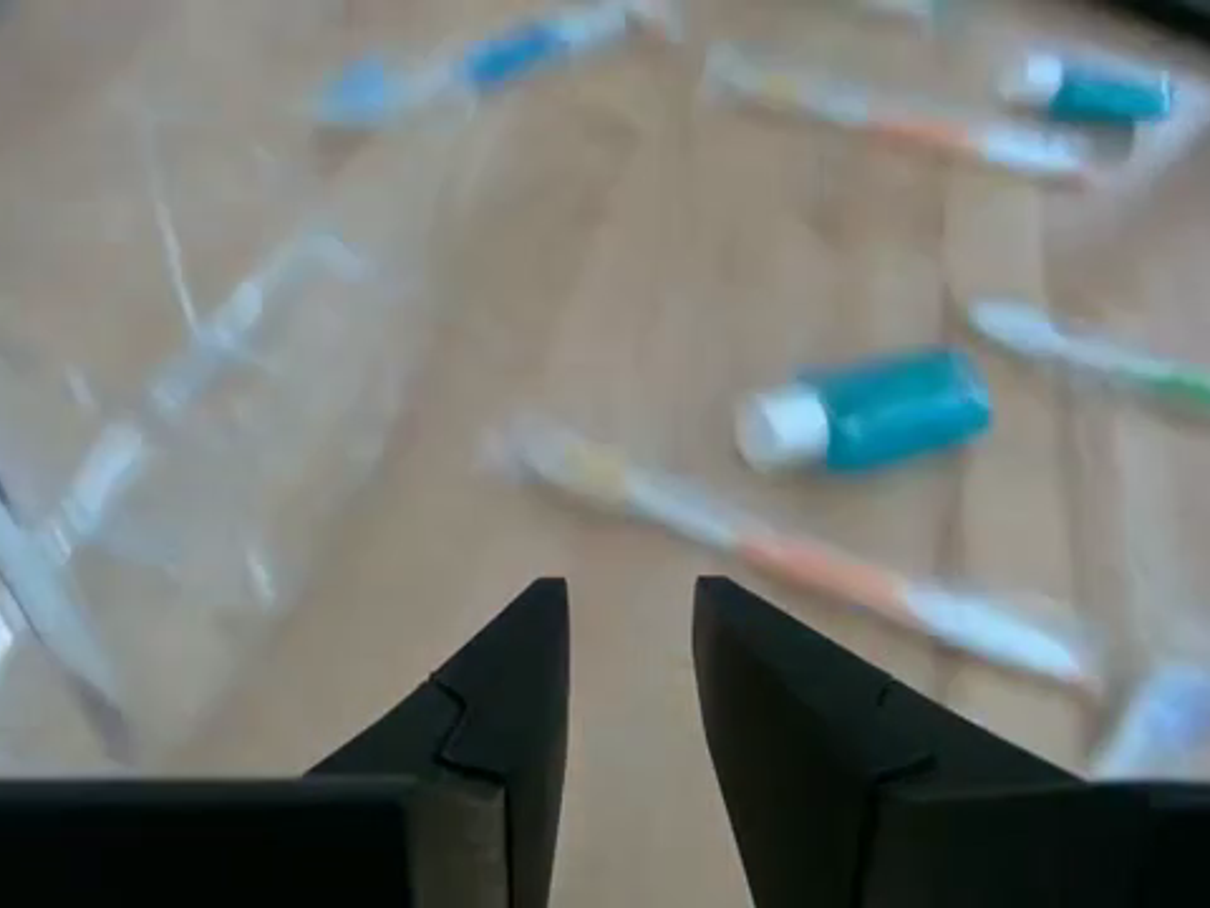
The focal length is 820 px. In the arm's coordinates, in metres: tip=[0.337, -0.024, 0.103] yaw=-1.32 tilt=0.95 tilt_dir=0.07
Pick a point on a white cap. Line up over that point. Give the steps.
White cap: pixel (782, 419)
Spot straight below the gripper: (480, 784)
Gap right in the picture ≈ 0.087 m
Gap up in the picture ≈ 0.109 m
Picture right, in the arm's axes = (cos(yaw), sin(yaw)) = (cos(-1.32), sin(-1.32)) = (0.248, -0.969)
Picture up, in the arm's axes = (-sin(yaw), cos(yaw)) = (0.969, 0.248)
Move = gap right · picture right + gap up · picture up = 0.087 · (0.248, -0.969) + 0.109 · (0.969, 0.248) = (0.127, -0.057) m
Goal = tip + move = (0.337, -0.024) + (0.127, -0.057) = (0.464, -0.081) m
Distance to move = √(0.127² + (-0.057)²) = 0.139 m
Lined up to begin with (within 0.02 m)? 0.139 ≥ 0.02, so no
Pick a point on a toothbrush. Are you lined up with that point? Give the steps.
Toothbrush: pixel (576, 465)
Spot straight below the gripper: (480, 784)
Gap right in the picture ≈ 0.024 m
Gap up in the picture ≈ 0.093 m
Picture right, in the arm's axes = (cos(yaw), sin(yaw)) = (cos(-1.32), sin(-1.32)) = (0.248, -0.969)
Picture up, in the arm's axes = (-sin(yaw), cos(yaw)) = (0.969, 0.248)
Move = gap right · picture right + gap up · picture up = 0.024 · (0.248, -0.969) + 0.093 · (0.969, 0.248) = (0.096, 0.000) m
Goal = tip + move = (0.337, -0.024) + (0.096, 0.000) = (0.433, -0.024) m
Distance to move = √(0.096² + 0.000²) = 0.096 m
Lined up (within 0.02 m)? 0.096 ≥ 0.02, so no
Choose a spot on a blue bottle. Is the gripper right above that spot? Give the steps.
Blue bottle: pixel (865, 414)
Spot straight below the gripper: (480, 784)
Gap right in the picture ≈ 0.118 m
Gap up in the picture ≈ 0.116 m
Picture right, in the arm's axes = (cos(yaw), sin(yaw)) = (cos(-1.32), sin(-1.32)) = (0.248, -0.969)
Picture up, in the arm's axes = (-sin(yaw), cos(yaw)) = (0.969, 0.248)
Move = gap right · picture right + gap up · picture up = 0.118 · (0.248, -0.969) + 0.116 · (0.969, 0.248) = (0.142, -0.086) m
Goal = tip + move = (0.337, -0.024) + (0.142, -0.086) = (0.479, -0.110) m
Distance to move = √(0.142² + (-0.086)²) = 0.166 m
Lined up (within 0.02 m)? 0.166 ≥ 0.02, so no
